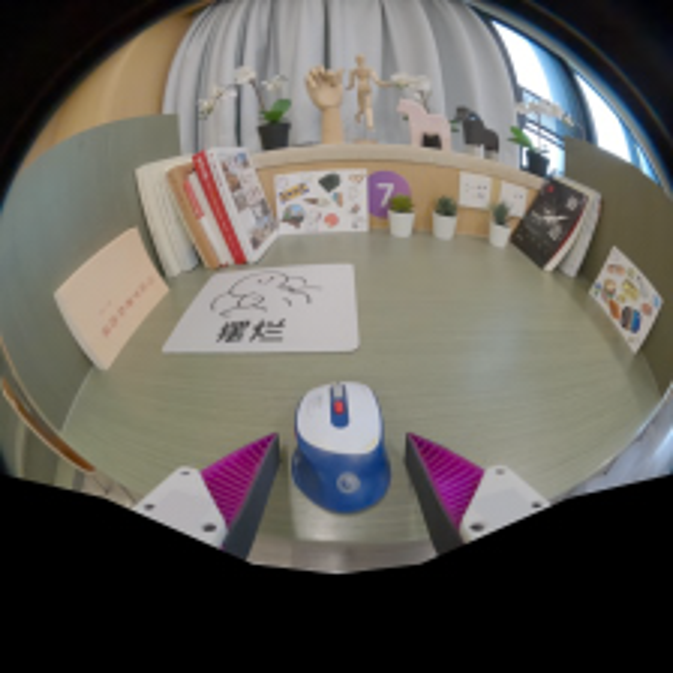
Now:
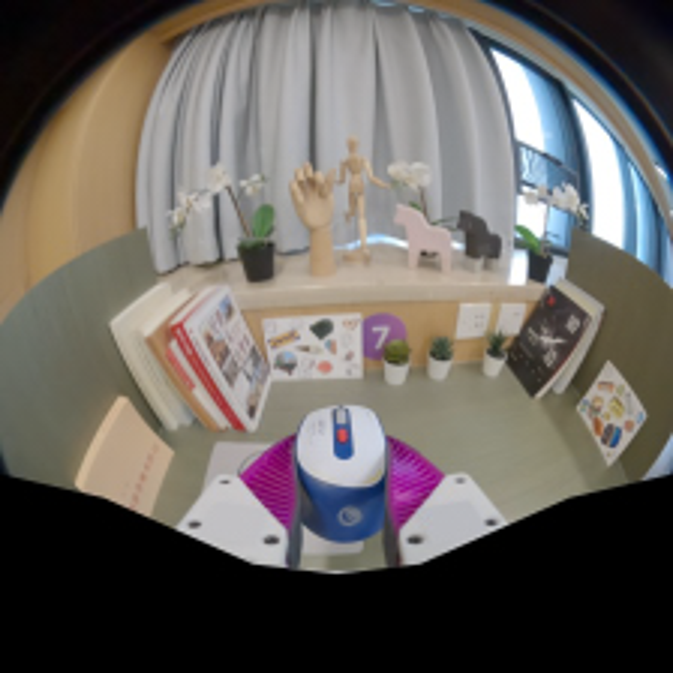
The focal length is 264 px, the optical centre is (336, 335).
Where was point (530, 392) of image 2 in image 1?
[538, 264]
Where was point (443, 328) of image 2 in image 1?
[446, 193]
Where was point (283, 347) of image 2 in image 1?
[293, 200]
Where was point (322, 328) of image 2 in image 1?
[331, 182]
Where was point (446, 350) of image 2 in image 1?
[450, 205]
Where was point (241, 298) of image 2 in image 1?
[257, 159]
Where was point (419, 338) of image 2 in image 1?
[423, 200]
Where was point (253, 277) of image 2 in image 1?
[269, 146]
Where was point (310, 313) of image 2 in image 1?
[319, 169]
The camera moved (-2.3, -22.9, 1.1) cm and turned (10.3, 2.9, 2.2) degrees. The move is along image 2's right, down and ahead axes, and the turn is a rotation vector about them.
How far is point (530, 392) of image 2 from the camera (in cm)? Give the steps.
In image 1: (538, 264)
Lens distortion: too large to triangulate
Depth by eye ≈ 48.8 cm
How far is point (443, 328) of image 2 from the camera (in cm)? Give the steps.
In image 1: (446, 193)
Lens distortion: too large to triangulate
Depth by eye ≈ 56.5 cm
